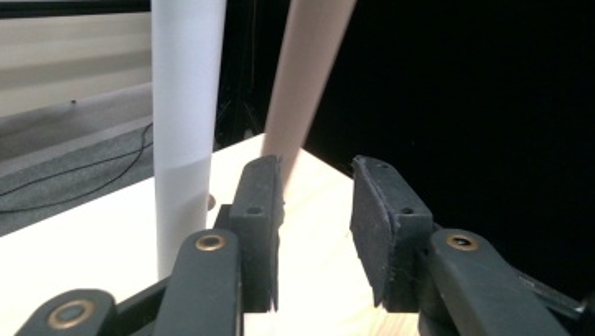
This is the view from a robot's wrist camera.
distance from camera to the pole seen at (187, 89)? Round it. 10 centimetres
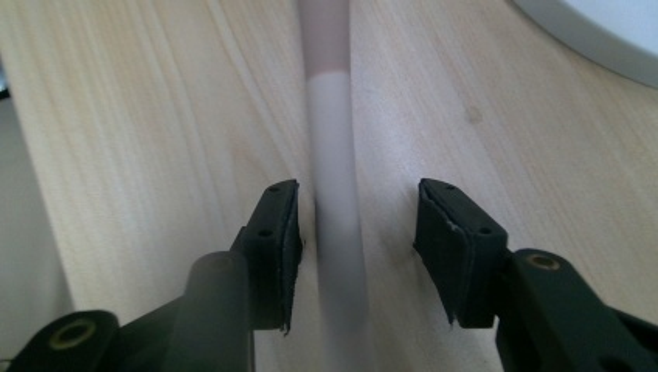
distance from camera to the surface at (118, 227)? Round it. 12 centimetres
